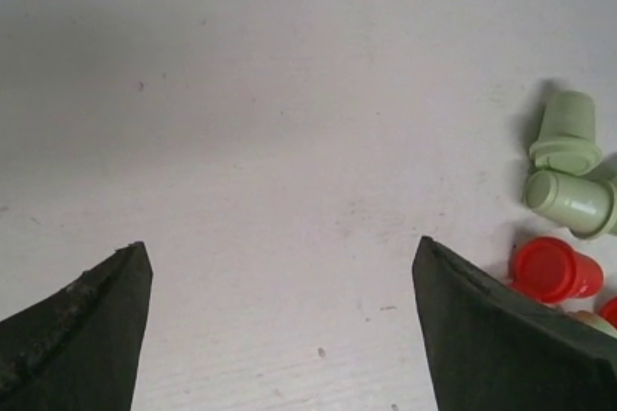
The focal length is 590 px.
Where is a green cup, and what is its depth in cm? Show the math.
Location: (580, 203)
Opposite edges: (567, 226), (576, 178)
Apparent size = sqrt((576 - 567)^2 + (226 - 178)^2) = 49 px
Real size: about 2.7 cm
Distance = focal length * real size / apparent size = 590 * 2.7 / 49 = 32.5 cm
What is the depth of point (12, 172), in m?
0.255
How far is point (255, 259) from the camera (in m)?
0.289
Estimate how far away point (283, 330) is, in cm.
29.2
